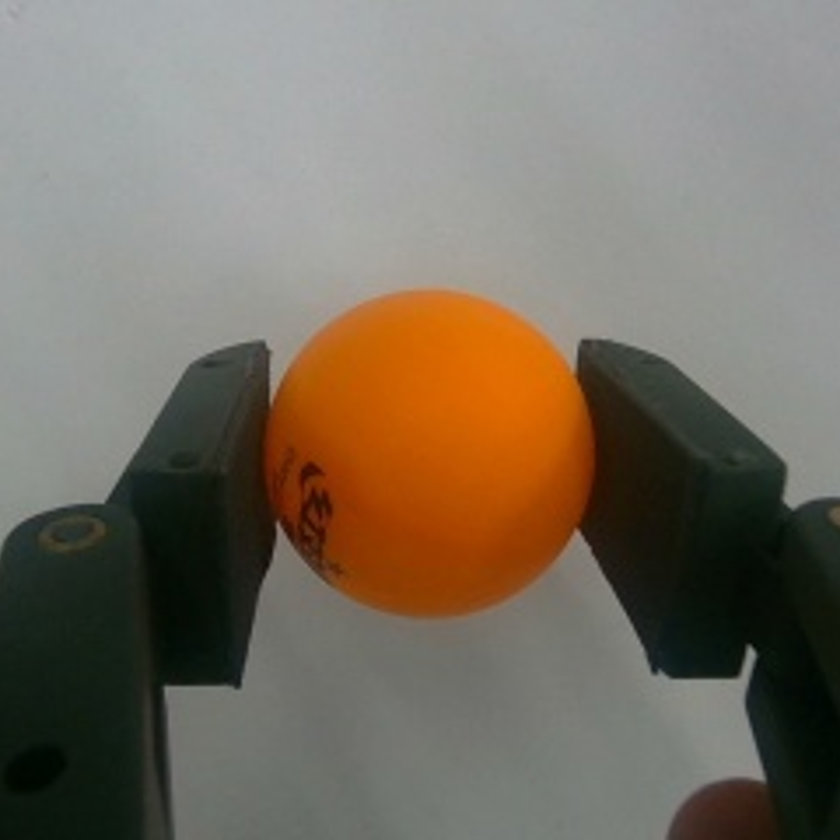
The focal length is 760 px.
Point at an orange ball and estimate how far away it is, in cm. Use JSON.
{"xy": [428, 428], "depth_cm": 8.0}
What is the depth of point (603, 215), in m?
0.147
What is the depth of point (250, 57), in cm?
15.2
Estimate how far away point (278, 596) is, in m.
0.150
